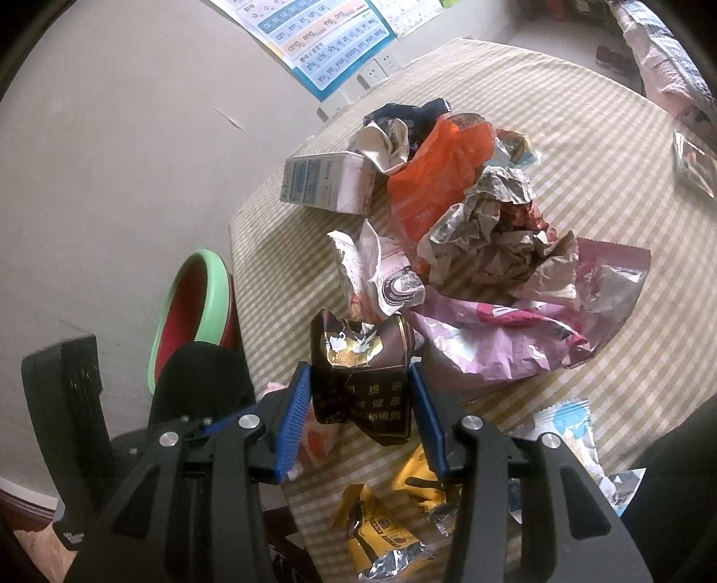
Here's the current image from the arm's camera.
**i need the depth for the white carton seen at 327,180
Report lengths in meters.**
0.218

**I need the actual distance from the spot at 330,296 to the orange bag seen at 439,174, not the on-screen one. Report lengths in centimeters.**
13.3

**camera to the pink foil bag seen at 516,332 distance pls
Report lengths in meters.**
0.113

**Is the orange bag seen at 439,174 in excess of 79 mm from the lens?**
yes

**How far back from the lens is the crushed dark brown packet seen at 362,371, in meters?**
0.107

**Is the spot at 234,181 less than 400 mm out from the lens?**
no

